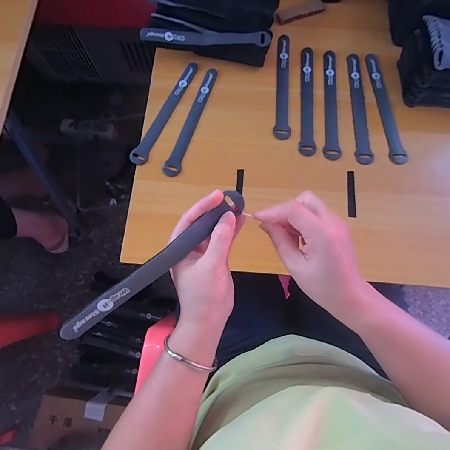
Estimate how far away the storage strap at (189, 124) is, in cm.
42.0
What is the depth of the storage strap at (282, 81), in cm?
43.6
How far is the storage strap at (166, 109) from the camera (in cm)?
42.6
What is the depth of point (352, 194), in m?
0.377
